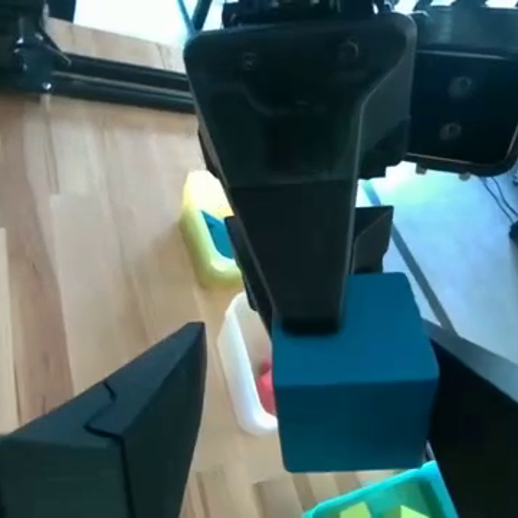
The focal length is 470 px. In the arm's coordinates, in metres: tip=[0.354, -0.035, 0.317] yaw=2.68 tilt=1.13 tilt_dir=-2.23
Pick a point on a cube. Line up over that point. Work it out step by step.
Cube: pixel (350, 376)
Spot straight below the gripper: (310, 338)
Gap right in the picture ~ 0.000 m
Gap up in the picture ~ -0.017 m
Picture right, in the arm's axes = (cos(yaw), sin(yaw)) = (cos(2.68), sin(2.68)) = (-0.895, 0.445)
Picture up, in the arm's axes = (-sin(yaw), cos(yaw)) = (-0.445, -0.895)
Move = gap right * picture right + gap up * picture up = 0.000 * (-0.895, 0.445) + (-0.017) * (-0.445, -0.895) = (0.008, 0.015) m
Goal = tip + move = (0.354, -0.035) + (0.008, 0.015) = (0.362, -0.020) m
Distance to move = sqrt(0.008**2 + 0.015**2) = 0.017 m
Lined up before moving (within 0.02 m)? 0.017 < 0.02, so yes
